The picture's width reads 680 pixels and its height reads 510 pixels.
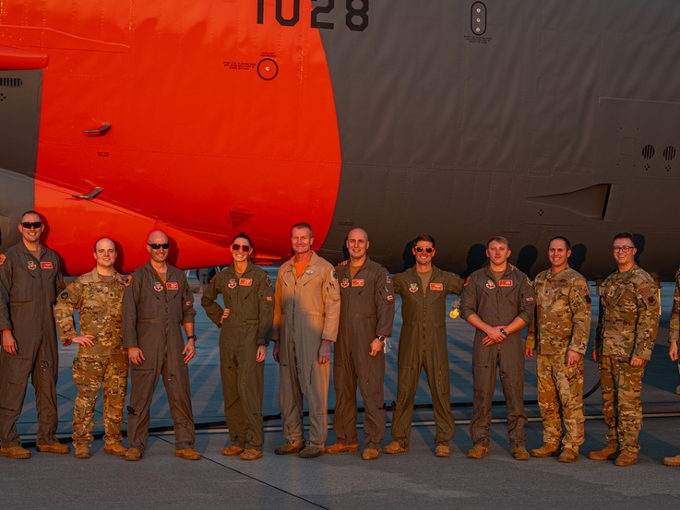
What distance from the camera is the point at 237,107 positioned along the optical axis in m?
8.17

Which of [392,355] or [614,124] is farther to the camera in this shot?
[392,355]

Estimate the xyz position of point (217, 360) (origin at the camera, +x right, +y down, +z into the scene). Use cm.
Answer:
(-186, 160, 1404)

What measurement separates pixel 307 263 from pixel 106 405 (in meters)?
2.04

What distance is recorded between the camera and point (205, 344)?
16.0 meters

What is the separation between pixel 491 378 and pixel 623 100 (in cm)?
321

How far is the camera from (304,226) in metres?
7.86

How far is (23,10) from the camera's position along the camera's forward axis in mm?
7704

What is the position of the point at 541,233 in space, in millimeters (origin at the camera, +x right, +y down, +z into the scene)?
(2001, -211, 9382)

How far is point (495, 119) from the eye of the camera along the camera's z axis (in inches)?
350

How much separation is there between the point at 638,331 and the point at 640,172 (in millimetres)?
2254

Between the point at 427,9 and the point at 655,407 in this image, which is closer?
the point at 427,9

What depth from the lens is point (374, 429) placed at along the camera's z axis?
305 inches

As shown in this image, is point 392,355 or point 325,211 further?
point 392,355

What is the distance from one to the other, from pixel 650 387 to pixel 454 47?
19.7ft

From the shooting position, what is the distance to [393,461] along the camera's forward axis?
7.62 meters

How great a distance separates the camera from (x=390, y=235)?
9.04 m

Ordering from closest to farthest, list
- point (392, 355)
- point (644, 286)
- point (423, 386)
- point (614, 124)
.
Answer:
1. point (644, 286)
2. point (614, 124)
3. point (423, 386)
4. point (392, 355)

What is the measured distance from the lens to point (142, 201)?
829 centimetres

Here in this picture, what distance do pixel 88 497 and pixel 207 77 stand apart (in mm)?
3731

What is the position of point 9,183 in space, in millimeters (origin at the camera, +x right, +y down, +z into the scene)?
(-2851, -614, 7915)

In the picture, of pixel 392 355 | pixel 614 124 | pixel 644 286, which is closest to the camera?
pixel 644 286

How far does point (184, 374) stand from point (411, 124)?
311cm
